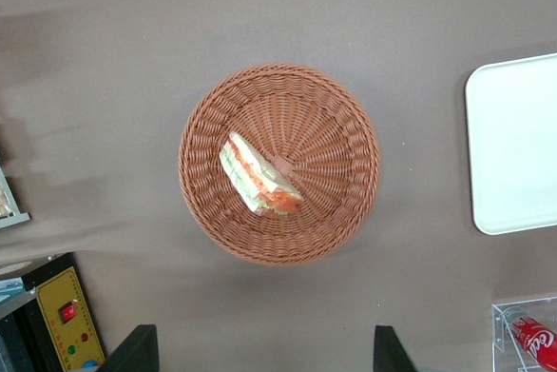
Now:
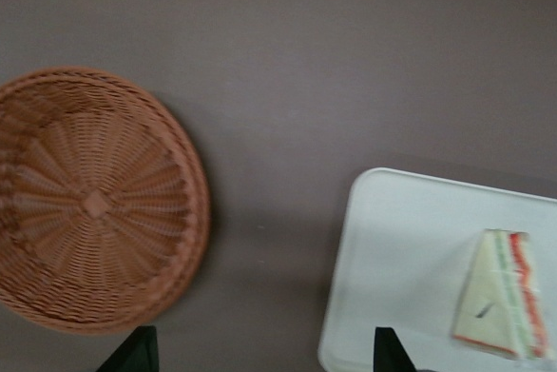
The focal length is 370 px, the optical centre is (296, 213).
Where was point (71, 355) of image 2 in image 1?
[288, 291]
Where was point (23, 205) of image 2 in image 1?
[224, 189]
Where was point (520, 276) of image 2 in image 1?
out of view
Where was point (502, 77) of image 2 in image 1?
out of view
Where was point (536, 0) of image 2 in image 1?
out of view
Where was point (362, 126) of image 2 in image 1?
[458, 40]
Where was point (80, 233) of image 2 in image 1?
hidden
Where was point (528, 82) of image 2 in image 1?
out of view
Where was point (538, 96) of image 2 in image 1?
out of view
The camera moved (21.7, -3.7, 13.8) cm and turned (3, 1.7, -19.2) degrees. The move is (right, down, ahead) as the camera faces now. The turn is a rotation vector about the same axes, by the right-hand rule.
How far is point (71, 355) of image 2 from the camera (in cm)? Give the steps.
Match in image 1: (288, 291)
Lens distortion: small
Corrected for the turn = (288, 291) rotated by (-3, -1.7, 19.2) degrees = (248, 302)
Disparity in x = 248 - 71 = 177 px
Pixels from centre = 248 - 296 = -48 px
Depth = (focal length * move right - pixels from centre * move ahead) / disparity = (370 * 21.7 - (-48) * 13.8) / 177 = (8029 - (-662.4)) / 177 = 8691.4 / 177 = 49.1 cm
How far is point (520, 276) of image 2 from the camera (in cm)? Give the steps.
Match in image 1: out of view, so can't triangulate
Depth by eye ≈ 40.9 cm
